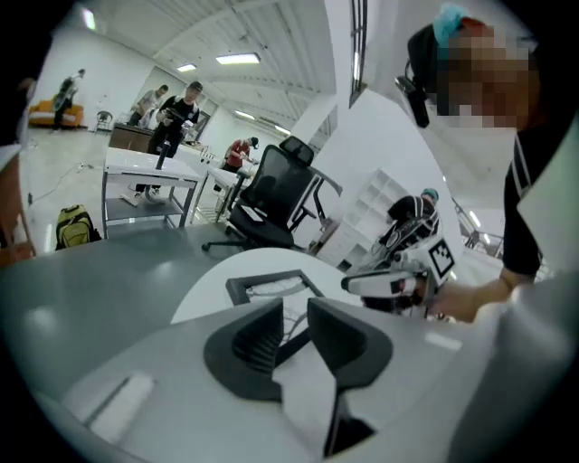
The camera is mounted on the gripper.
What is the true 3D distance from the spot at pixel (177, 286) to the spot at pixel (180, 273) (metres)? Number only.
0.10
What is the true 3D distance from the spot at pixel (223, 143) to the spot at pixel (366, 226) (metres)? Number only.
6.23
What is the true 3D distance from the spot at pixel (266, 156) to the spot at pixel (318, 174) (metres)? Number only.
0.57
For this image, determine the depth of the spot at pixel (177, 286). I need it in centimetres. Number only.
61
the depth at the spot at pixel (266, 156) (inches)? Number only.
43
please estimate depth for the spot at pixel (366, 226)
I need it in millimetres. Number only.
2350
